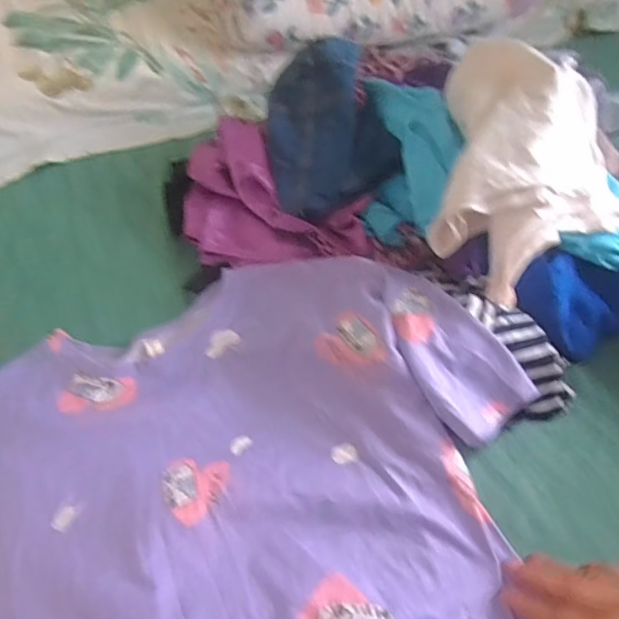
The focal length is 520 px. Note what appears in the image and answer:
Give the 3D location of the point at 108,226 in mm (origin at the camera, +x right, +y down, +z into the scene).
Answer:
(-265, -109, 692)

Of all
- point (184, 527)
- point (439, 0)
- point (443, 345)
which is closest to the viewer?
point (184, 527)

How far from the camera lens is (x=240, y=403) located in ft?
1.708

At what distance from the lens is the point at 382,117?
0.653m

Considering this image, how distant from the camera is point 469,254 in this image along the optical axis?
1.760 feet

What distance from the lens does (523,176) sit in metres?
0.468

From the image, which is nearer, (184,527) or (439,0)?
(184,527)

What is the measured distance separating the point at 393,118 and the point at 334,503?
45.1 cm

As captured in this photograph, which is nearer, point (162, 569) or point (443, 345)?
point (162, 569)

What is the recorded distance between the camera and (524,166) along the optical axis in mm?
474

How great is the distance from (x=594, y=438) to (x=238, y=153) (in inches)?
19.63

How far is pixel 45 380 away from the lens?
0.547 meters

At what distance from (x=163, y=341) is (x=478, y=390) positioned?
12.65 inches

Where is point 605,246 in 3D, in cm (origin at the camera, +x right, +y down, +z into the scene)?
(30.0, -6.4, 53.2)

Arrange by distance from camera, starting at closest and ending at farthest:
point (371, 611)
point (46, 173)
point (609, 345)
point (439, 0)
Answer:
point (371, 611) → point (609, 345) → point (46, 173) → point (439, 0)

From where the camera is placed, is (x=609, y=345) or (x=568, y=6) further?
(x=568, y=6)

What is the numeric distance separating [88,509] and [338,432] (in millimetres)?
233

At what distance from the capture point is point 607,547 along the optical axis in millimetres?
456

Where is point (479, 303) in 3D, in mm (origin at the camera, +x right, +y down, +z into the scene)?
(173, -6, 532)

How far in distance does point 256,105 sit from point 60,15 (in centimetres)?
34.7

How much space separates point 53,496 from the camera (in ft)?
1.560

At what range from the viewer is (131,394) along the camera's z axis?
0.534 m

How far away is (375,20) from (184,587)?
83.4 cm
